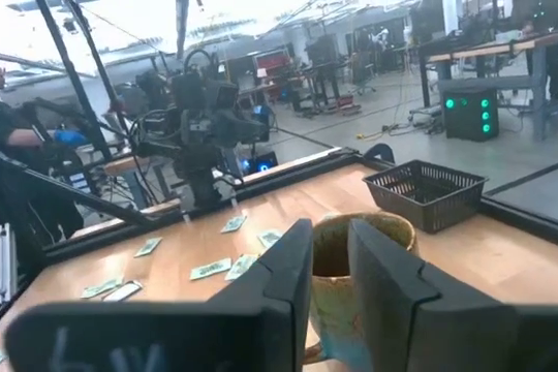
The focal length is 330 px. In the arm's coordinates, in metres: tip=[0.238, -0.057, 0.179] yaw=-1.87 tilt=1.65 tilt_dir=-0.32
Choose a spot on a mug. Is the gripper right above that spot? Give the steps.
Mug: pixel (334, 309)
Where the gripper would land: below the image
Gap right in the image: about -0.010 m
Gap up in the image: about 0.104 m
Image right, in the arm's axes = (cos(yaw), sin(yaw)) = (cos(-1.87), sin(-1.87)) = (-0.295, -0.956)
Image up, in the arm's axes = (-sin(yaw), cos(yaw)) = (0.956, -0.295)
Move = gap right * image right + gap up * image up = -0.010 * (-0.295, -0.956) + 0.104 * (0.956, -0.295) = (0.102, -0.021) m
Goal = tip + move = (0.238, -0.057) + (0.102, -0.021) = (0.340, -0.078) m
Distance to move = sqrt(0.102^2 + (-0.021)^2) = 0.104 m
Lined up (within 0.02 m)? 0.104 >= 0.02, so no
